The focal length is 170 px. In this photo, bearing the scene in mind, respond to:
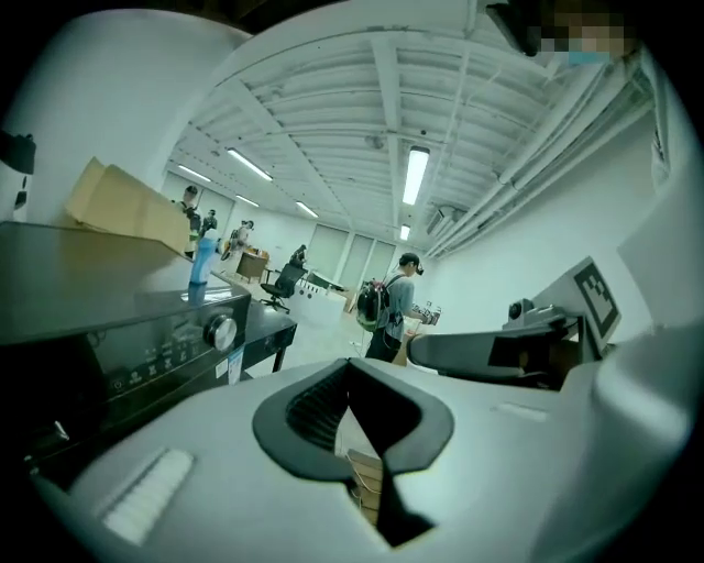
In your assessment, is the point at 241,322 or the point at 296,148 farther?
the point at 296,148

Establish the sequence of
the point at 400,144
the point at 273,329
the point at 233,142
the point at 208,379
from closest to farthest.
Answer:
the point at 208,379 → the point at 273,329 → the point at 400,144 → the point at 233,142

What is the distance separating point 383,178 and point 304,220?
9.620 ft

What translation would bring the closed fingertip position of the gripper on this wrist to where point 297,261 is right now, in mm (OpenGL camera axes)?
(-1084, 429, -3302)

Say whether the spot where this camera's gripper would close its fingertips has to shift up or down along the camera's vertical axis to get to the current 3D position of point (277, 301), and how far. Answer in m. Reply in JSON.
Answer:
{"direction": "down", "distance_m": 0.401}

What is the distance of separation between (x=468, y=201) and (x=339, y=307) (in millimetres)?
2993

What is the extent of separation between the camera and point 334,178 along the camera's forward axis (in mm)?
3017

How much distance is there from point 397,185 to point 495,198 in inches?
53.35

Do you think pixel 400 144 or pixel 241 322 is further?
pixel 400 144

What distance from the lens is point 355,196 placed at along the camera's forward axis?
139.38 inches

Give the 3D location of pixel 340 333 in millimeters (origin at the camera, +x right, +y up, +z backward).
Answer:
(-157, -1074, -3142)

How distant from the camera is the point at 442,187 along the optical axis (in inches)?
84.33

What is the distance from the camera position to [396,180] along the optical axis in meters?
2.146

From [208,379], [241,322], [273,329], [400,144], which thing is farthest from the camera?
[400,144]

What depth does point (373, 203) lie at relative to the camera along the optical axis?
3627 mm

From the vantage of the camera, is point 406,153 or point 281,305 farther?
point 281,305

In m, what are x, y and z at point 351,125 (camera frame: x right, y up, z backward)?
(0.036, 1.815, -1.551)

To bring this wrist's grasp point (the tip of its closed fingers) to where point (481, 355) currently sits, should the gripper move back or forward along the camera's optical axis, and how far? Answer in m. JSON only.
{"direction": "back", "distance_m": 0.029}

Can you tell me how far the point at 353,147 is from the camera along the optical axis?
1.975 m

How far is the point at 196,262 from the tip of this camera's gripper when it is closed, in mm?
352

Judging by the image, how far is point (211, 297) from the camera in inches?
9.67

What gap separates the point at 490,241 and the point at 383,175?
6.581 ft

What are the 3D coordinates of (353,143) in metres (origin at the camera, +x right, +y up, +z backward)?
(0.071, 1.841, -1.885)

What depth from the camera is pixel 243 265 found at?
12.643 feet

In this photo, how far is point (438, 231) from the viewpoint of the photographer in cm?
324.6

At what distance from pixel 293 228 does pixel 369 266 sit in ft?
8.297

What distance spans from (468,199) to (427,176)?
0.819m
